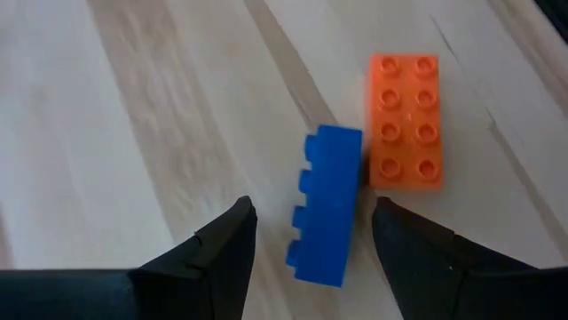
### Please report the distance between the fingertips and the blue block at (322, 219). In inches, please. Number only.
0.3

